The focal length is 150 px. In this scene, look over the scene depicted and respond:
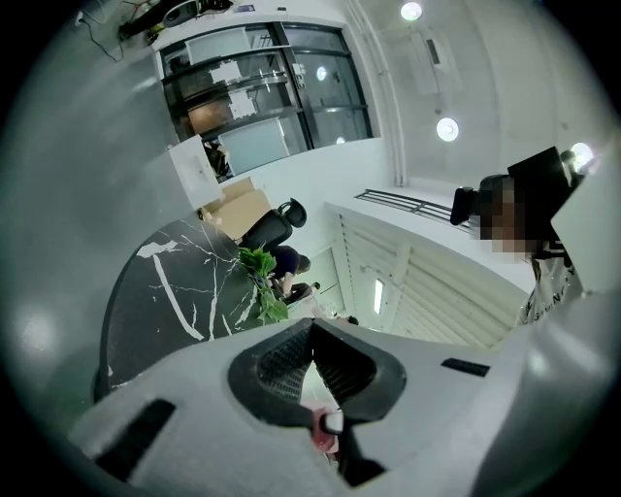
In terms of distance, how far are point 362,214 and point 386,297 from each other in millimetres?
2157

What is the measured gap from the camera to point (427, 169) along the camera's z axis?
3.016m

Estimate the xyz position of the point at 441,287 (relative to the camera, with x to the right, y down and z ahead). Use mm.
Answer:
(1990, 606, 1781)

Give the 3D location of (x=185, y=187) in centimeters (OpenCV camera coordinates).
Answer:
(-190.0, -92.1, 173.3)

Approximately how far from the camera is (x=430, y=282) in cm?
195.2

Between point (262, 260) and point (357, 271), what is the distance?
3.947m

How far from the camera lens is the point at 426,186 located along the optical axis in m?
3.146

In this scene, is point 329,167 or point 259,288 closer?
point 259,288

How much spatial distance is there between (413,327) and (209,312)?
385.8 centimetres

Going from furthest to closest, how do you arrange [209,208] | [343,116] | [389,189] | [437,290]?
[389,189]
[343,116]
[209,208]
[437,290]

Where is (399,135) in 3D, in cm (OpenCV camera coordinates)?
(227.5, -292.8, 290.1)

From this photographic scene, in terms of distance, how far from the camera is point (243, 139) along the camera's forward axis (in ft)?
7.834

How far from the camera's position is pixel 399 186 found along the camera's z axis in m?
3.759

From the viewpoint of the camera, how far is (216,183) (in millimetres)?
1934

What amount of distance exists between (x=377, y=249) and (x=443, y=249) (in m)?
1.545

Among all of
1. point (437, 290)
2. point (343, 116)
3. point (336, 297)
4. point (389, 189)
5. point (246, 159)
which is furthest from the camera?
point (336, 297)

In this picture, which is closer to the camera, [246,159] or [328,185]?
[246,159]

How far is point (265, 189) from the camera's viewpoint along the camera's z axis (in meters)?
2.688

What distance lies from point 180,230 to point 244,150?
323.8 cm

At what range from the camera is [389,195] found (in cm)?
312.1

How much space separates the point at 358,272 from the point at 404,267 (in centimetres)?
191.7

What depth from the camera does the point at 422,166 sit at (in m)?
3.100

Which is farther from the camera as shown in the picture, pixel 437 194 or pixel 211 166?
pixel 437 194
